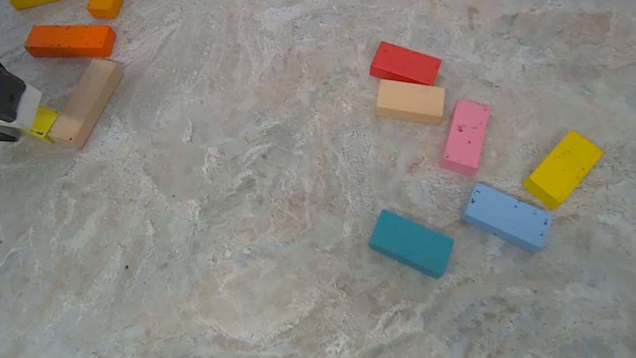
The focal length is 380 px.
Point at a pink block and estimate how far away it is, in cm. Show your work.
Pixel: (461, 159)
Edge pixels: (457, 172), (475, 103)
Size in pixels = √((475 - 457)² + (172 - 103)²) = 71 px
Real size ≈ 6.4 cm
Distance from the camera = focal length × real size / size in pixels = 380 × 6.4 / 71 = 34.3 cm
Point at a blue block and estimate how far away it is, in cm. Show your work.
Pixel: (412, 244)
Edge pixels: (375, 228), (448, 260)
Size in pixels = √((448 - 375)² + (260 - 228)²) = 80 px
Real size ≈ 6.1 cm
Distance from the camera = focal length × real size / size in pixels = 380 × 6.1 / 80 = 29.0 cm
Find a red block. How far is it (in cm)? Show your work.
Pixel: (400, 64)
Edge pixels: (374, 58), (437, 76)
Size in pixels = √((437 - 374)² + (76 - 58)²) = 66 px
Real size ≈ 6.1 cm
Distance from the camera = focal length × real size / size in pixels = 380 × 6.1 / 66 = 35.1 cm
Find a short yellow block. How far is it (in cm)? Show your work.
Pixel: (563, 169)
Edge pixels: (538, 199), (587, 140)
Size in pixels = √((587 - 538)² + (199 - 140)²) = 77 px
Real size ≈ 6.6 cm
Distance from the camera = focal length × real size / size in pixels = 380 × 6.6 / 77 = 32.6 cm
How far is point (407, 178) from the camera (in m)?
0.336
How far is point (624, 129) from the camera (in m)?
0.341
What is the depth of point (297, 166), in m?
0.347
